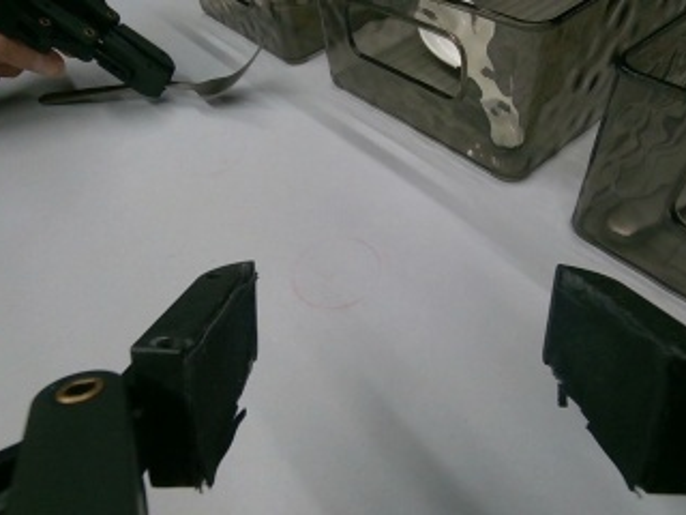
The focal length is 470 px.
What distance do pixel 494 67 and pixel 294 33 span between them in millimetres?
171

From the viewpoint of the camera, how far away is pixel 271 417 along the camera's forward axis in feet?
0.546

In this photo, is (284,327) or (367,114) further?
(367,114)

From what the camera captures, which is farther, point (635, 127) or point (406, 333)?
point (406, 333)

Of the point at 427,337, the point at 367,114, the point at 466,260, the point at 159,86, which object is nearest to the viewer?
the point at 427,337

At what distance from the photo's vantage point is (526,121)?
7.71 inches

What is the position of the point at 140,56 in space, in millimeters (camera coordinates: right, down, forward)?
(-127, -126, 295)

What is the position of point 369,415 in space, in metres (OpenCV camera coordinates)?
(0.009, 0.055, 0.161)

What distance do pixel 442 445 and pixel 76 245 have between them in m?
0.204

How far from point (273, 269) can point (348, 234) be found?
3.8cm

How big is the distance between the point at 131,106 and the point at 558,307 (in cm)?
31.9

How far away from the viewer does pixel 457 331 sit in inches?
6.91

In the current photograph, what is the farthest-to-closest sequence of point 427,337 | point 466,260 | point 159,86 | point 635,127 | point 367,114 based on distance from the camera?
point 159,86 > point 367,114 > point 466,260 > point 427,337 > point 635,127

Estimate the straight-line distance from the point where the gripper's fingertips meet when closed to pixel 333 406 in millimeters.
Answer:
72

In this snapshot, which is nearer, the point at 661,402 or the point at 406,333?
the point at 661,402

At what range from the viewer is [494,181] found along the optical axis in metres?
0.222

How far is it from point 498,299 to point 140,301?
0.507 feet

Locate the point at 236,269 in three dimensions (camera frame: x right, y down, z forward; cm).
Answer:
(-2.1, 0.2, 9.4)

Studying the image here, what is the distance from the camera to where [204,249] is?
22.5 cm

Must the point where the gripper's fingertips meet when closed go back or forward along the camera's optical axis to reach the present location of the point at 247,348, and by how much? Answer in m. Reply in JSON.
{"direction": "back", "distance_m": 0.021}

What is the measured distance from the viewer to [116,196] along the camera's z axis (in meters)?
0.262

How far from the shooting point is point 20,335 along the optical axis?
0.688 feet

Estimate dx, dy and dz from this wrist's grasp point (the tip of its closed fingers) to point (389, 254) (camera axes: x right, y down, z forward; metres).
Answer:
(0.008, -0.008, 0.092)

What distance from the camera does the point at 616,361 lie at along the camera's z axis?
75 mm

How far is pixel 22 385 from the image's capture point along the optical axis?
0.633ft

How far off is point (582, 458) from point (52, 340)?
211 millimetres

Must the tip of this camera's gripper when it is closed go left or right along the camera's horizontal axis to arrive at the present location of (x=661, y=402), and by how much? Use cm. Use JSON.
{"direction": "right", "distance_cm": 3.4}
